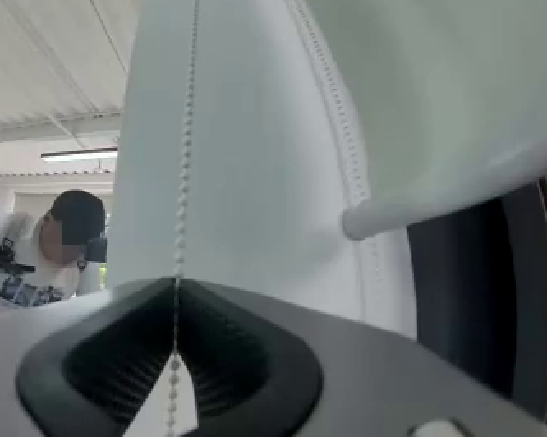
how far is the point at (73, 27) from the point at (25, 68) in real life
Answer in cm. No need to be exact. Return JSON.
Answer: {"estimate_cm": 78}
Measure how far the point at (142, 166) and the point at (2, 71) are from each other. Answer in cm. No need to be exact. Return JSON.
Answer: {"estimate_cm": 275}
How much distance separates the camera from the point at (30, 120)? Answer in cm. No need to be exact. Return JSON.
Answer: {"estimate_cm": 189}
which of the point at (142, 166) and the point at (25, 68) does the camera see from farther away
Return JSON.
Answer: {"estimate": "point at (25, 68)"}
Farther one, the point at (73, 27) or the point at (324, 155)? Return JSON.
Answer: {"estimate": "point at (73, 27)"}
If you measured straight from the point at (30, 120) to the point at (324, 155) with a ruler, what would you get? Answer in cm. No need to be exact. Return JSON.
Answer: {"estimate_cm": 357}
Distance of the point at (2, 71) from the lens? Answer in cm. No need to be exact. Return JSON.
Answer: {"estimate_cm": 107}
